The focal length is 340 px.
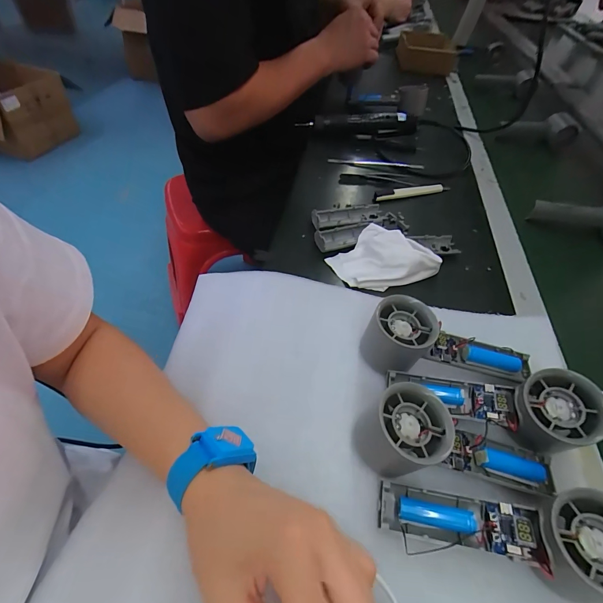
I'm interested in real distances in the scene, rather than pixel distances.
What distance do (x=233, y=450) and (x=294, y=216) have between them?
63.9 cm

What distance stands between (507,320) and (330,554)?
0.311m

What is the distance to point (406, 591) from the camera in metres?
0.220

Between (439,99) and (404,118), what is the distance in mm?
273

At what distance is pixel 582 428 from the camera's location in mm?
249

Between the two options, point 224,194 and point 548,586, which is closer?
point 548,586

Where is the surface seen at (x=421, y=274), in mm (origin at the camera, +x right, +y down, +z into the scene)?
(148, -34, 414)

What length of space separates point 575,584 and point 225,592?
0.229 metres

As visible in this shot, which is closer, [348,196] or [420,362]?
[420,362]

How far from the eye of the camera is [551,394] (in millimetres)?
268

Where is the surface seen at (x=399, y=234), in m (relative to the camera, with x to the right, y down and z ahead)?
(0.123, -0.084, 0.421)

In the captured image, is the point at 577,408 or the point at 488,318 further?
the point at 488,318

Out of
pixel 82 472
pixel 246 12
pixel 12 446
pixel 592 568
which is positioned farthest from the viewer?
pixel 246 12

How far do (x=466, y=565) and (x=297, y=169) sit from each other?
2.181 ft

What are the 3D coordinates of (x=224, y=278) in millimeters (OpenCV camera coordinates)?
(-94, -29, 410)

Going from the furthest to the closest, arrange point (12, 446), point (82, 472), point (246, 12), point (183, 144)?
point (183, 144)
point (246, 12)
point (82, 472)
point (12, 446)

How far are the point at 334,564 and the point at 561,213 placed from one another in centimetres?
58.2

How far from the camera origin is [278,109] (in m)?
0.615

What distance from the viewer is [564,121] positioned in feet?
2.401

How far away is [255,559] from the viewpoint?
162 mm

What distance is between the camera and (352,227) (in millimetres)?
465

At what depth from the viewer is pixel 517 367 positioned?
31.2 centimetres

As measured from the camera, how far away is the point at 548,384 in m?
0.271
